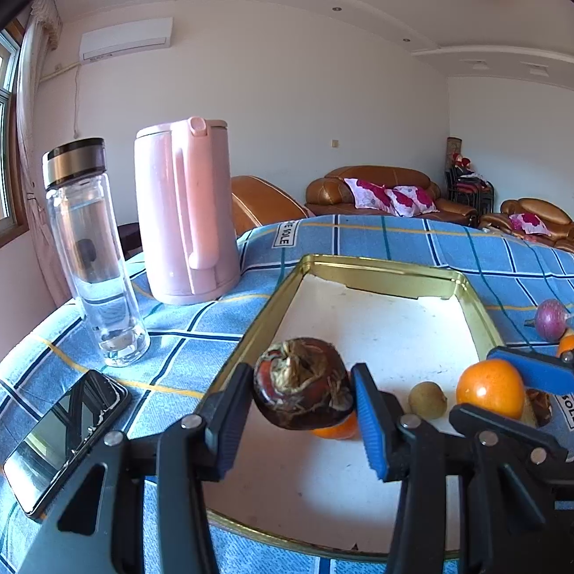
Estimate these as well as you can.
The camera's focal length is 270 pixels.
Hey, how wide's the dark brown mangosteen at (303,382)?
3.9 centimeters
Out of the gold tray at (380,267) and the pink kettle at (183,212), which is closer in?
The pink kettle
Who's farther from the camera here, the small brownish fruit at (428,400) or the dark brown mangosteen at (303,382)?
The small brownish fruit
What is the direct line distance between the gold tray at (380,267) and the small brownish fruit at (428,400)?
18.2 centimeters
